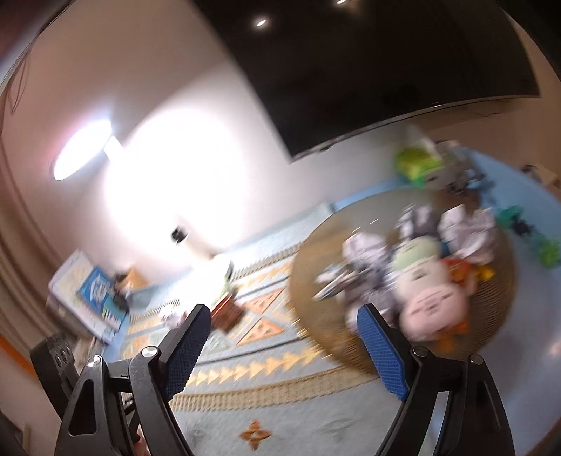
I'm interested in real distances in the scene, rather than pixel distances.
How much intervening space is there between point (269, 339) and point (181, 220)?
38.4cm

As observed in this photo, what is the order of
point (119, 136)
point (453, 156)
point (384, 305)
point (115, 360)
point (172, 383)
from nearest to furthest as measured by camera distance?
point (172, 383)
point (384, 305)
point (453, 156)
point (119, 136)
point (115, 360)

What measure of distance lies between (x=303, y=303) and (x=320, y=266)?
67 mm

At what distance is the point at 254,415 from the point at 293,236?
349 millimetres

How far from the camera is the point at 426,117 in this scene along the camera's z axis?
1.157 ft

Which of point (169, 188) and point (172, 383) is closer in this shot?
point (172, 383)

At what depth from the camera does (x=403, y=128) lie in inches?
15.19

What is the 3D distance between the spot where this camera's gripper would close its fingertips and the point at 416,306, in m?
0.104

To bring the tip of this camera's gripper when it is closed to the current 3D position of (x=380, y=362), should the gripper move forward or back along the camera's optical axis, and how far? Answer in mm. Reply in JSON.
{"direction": "back", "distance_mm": 51}

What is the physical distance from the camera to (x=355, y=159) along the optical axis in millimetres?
437

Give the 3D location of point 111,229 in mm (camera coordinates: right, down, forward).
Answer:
(-530, -60, 511)

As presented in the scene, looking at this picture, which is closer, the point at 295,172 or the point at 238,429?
the point at 238,429

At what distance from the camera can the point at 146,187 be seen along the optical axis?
45.3cm

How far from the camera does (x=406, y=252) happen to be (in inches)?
7.49

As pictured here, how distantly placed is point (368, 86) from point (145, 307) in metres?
0.802

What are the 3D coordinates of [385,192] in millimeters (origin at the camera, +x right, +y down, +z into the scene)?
(154, -84, 291)

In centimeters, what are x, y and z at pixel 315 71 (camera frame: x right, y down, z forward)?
(5.2, -27.7, 25.1)

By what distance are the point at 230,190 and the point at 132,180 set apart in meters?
0.271

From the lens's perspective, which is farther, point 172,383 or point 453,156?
point 453,156

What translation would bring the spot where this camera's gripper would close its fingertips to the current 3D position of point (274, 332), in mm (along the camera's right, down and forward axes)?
(-14, 85, 168)

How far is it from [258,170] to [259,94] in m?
0.189

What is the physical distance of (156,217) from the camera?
50.1 cm

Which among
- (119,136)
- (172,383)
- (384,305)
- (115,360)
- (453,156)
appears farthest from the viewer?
(115,360)

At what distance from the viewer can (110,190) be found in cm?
44.4

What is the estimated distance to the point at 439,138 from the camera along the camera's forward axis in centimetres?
37.7

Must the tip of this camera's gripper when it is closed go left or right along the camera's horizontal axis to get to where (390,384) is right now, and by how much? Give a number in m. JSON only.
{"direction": "right", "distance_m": 0.041}

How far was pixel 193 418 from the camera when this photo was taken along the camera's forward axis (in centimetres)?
22.5
